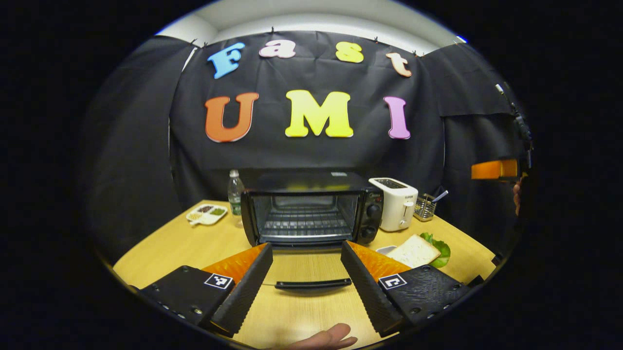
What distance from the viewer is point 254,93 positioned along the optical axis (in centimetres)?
65.8

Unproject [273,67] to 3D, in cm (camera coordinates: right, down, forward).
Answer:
(-19.8, -70.6, 64.3)

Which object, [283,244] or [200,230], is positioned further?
[200,230]

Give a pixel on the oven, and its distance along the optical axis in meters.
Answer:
[312, 214], 0.505 meters

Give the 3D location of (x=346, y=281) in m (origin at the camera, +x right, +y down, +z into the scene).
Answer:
(0.067, 0.213, 0.217)

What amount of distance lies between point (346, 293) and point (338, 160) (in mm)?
625

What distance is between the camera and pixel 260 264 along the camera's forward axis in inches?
4.00

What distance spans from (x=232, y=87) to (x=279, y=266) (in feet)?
3.039

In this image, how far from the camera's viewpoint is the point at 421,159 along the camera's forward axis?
0.745 m

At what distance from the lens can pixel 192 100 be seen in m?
0.572

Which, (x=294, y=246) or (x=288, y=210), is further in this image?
(x=288, y=210)

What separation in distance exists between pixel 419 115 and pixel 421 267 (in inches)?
39.06

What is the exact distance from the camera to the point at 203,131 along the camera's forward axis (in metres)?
0.636

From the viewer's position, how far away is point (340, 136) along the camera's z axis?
0.728 metres

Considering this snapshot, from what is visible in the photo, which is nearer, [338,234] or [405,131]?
[338,234]

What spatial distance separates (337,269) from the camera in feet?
0.997

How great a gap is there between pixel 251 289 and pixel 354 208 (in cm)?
31.4

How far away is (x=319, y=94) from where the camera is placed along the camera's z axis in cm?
70.3
